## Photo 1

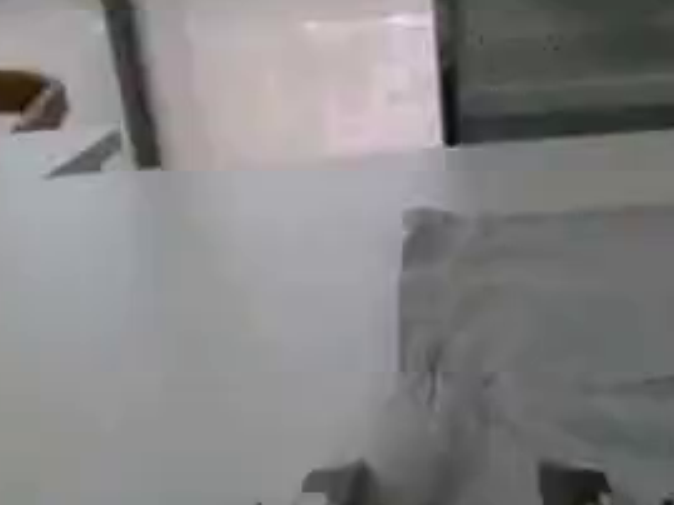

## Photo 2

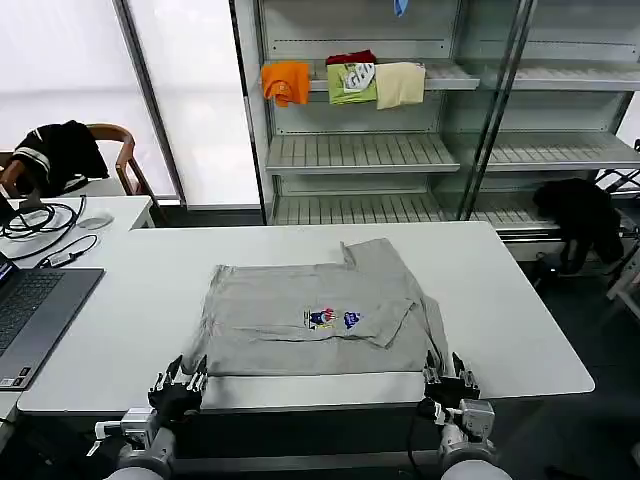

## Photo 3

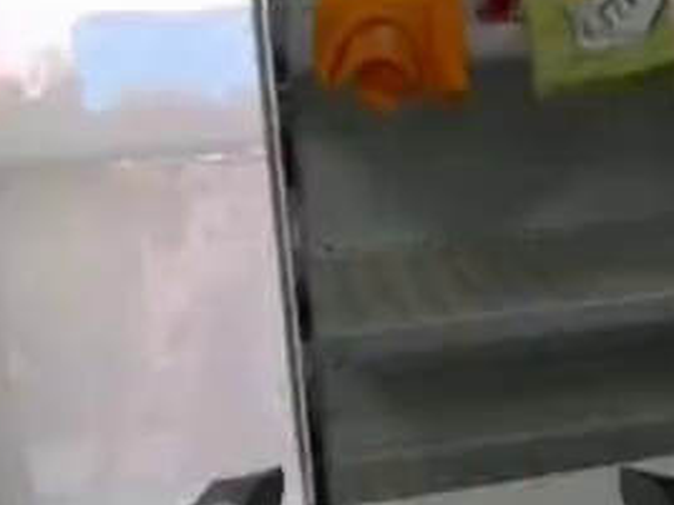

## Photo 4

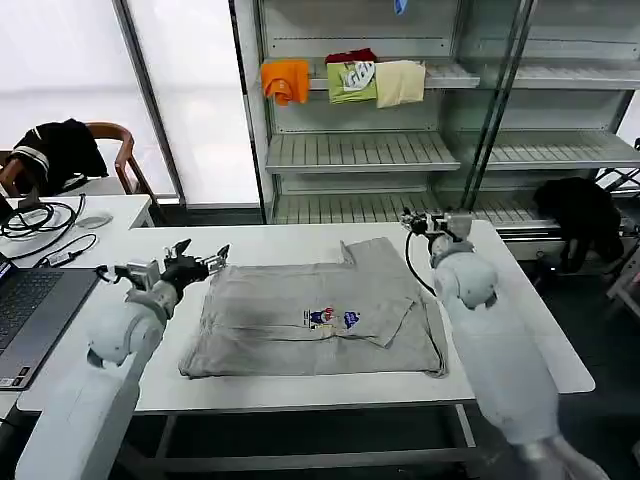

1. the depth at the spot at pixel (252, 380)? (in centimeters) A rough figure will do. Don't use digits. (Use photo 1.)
Thirty-six centimetres.
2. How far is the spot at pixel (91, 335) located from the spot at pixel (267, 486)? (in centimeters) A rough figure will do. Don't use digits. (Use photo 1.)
Seventeen centimetres.
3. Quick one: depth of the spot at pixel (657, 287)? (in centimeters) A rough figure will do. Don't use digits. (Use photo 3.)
One hundred twelve centimetres.
